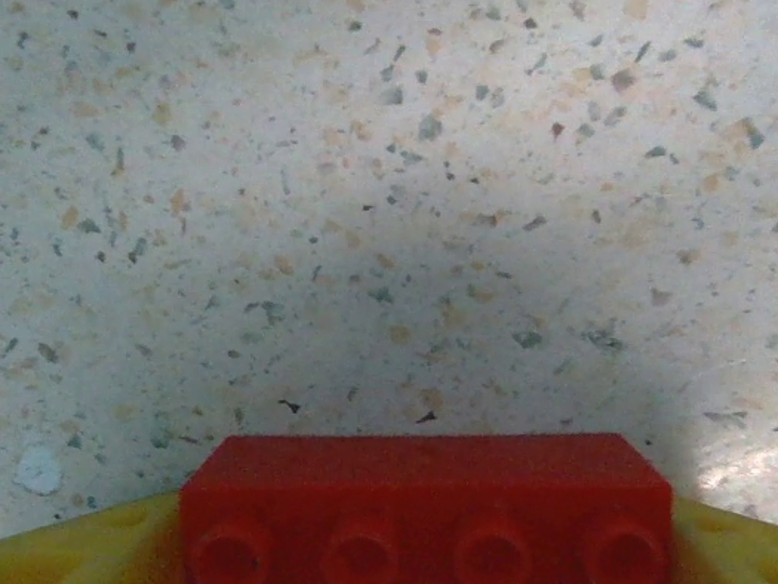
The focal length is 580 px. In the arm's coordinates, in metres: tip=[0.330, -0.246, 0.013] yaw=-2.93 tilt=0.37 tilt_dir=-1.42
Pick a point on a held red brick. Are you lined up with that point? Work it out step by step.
Held red brick: pixel (427, 552)
Spot straight below the gripper: (416, 523)
Error right in the picture: about 0.002 m
Error up in the picture: about 0.005 m (measured in the arm's xy plane; from this camera angle, the point appears below the landing spot)
Picture right, in the arm's axes = (cos(yaw), sin(yaw)) = (cos(-2.93), sin(-2.93)) = (-0.978, -0.210)
Picture up, in the arm's axes = (-sin(yaw), cos(yaw)) = (0.210, -0.978)
Move = error right * picture right + error up * picture up = 0.002 * (-0.978, -0.210) + 0.005 * (0.210, -0.978) = (-0.001, -0.005) m
New position = tip + move = (0.330, -0.246) + (-0.001, -0.005) = (0.329, -0.251) m
Distance to move = sqrt((-0.001)^2 + (-0.005)^2) = 0.005 m
Lined up (within 0.02 m)? 0.005 < 0.02, so yes
